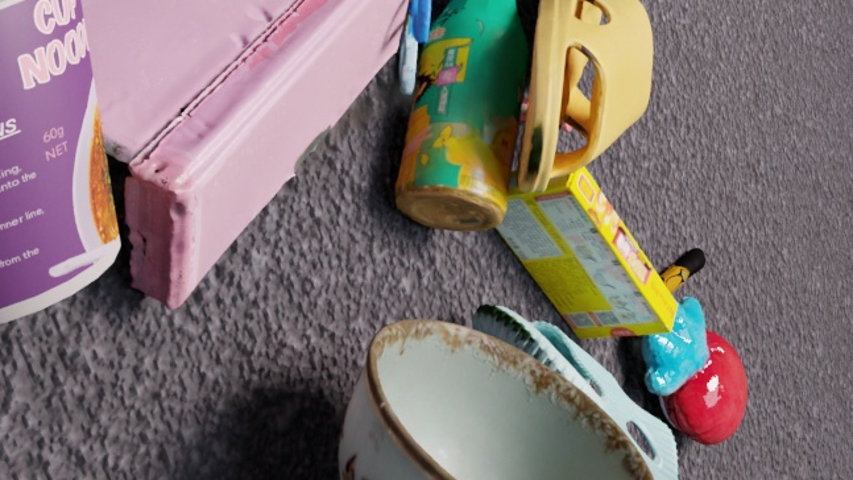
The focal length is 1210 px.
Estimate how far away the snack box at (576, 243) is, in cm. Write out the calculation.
Opposite edges: (556, 180), (661, 333)
Real size ≈ 12.5 cm
Size in the image = √((661 − 556)² + (333 − 180)²) = 186 px
Depth = focal length × real size ÷ size in the image = 1210 × 12.5 ÷ 186 = 81.3 cm
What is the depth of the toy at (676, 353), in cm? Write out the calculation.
Opposite edges: (649, 335), (727, 439)
Real size ≈ 10.0 cm
Size in the image = √((727 − 649)² + (439 − 335)²) = 130 px
Depth = focal length × real size ÷ size in the image = 1210 × 10.0 ÷ 130 = 93.1 cm
